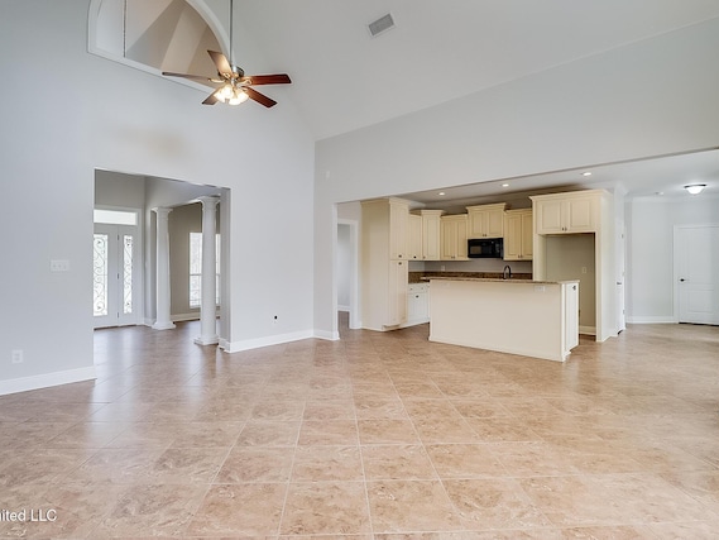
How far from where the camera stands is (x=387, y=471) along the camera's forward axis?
87.9 inches

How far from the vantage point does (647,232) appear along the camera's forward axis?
27.0ft

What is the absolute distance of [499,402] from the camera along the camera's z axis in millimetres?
3381

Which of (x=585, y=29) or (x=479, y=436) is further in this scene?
(x=585, y=29)

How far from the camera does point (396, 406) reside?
10.7 feet

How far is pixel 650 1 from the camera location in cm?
323

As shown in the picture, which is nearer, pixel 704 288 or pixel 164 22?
pixel 164 22

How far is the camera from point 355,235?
7.37 metres

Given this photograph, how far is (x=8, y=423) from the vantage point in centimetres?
285

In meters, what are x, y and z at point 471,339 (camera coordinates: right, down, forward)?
(1.65, 1.02, 5.60)

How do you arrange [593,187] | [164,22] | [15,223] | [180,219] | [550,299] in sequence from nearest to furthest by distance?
[15,223]
[550,299]
[164,22]
[593,187]
[180,219]

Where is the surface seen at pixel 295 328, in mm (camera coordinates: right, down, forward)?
(-1048, 942, 6092)

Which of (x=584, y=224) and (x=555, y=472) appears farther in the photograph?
(x=584, y=224)

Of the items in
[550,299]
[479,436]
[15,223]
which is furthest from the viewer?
[550,299]

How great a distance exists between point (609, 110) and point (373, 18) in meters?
2.65

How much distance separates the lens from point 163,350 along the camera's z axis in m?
5.39

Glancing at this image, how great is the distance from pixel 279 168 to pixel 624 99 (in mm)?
4341

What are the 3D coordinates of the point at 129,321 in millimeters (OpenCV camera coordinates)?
(-4683, 1056, 7568)

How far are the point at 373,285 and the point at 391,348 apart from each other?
6.16ft

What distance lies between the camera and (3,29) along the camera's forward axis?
3.46m

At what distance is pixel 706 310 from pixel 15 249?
37.3 feet

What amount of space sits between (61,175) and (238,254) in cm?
215

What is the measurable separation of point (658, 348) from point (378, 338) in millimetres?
4151
